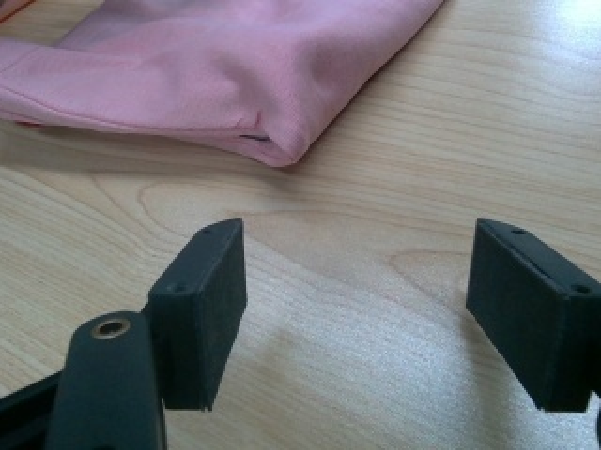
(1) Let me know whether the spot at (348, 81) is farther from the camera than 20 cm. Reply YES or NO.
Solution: NO
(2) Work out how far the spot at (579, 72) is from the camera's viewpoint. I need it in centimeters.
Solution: 15.8
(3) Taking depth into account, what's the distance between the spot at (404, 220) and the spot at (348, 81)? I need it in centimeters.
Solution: 5.8
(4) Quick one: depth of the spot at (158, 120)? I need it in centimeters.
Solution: 14.7
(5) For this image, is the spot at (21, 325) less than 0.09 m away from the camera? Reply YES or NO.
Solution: NO
